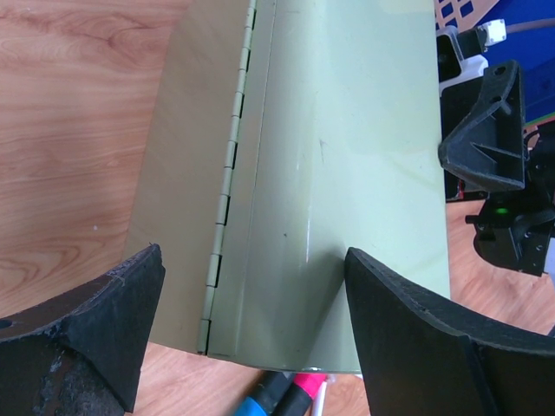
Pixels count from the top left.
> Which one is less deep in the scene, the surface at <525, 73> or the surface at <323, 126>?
the surface at <323, 126>
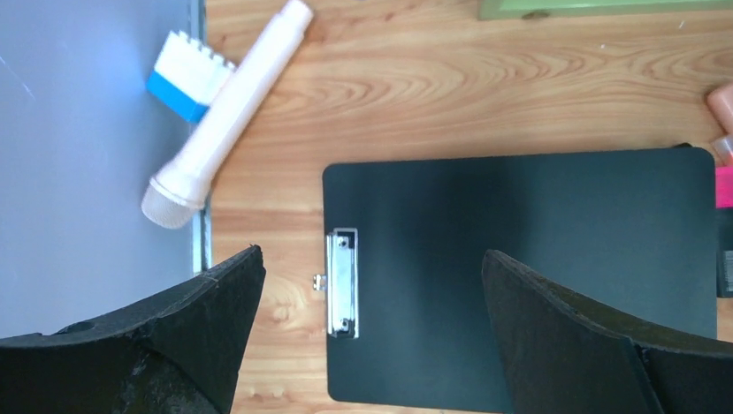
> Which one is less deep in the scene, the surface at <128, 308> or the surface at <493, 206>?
the surface at <128, 308>
